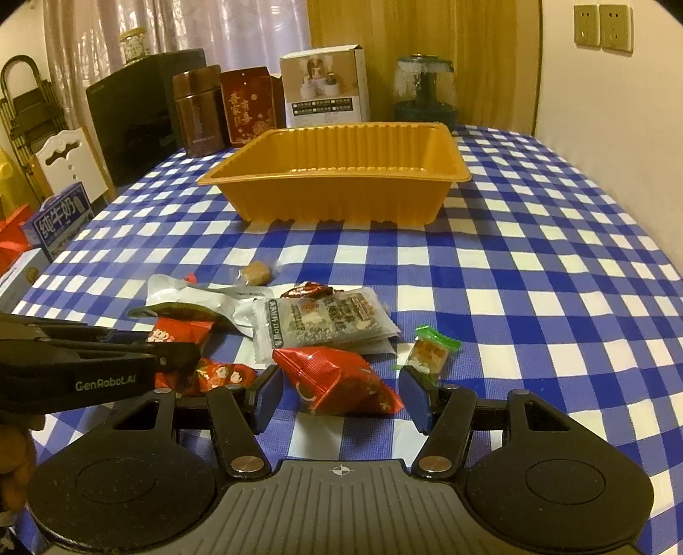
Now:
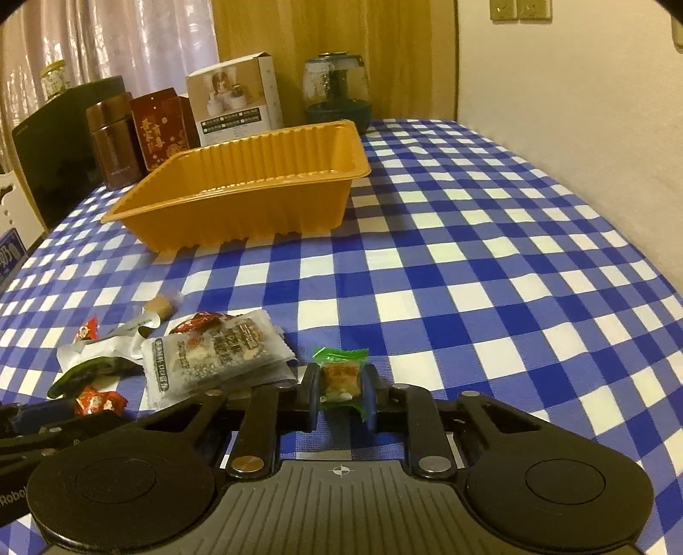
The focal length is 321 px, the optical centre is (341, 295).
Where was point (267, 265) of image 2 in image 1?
[365, 248]
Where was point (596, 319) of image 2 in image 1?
[647, 341]
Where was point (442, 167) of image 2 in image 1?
[523, 181]
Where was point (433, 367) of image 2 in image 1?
[514, 359]
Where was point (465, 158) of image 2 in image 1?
[542, 174]
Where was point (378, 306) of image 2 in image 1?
[469, 299]
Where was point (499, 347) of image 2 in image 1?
[567, 350]
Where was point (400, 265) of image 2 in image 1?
[487, 266]
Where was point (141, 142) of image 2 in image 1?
[228, 115]
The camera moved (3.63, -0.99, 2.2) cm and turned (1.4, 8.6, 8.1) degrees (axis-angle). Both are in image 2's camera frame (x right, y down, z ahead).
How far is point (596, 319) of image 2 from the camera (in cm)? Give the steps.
Same point in image 1: (647, 341)
Lens distortion: too large to triangulate
Depth by eye ~ 18.8 cm
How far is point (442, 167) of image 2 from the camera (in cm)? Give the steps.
Same point in image 1: (523, 181)
Lens distortion: too large to triangulate
Depth by eye ~ 41.0 cm
